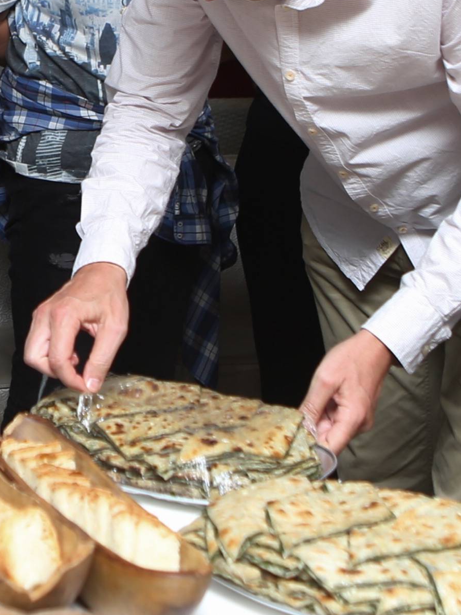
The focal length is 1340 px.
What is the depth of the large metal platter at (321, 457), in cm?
133.1
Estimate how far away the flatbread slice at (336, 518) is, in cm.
123.2
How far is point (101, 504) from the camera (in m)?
1.157
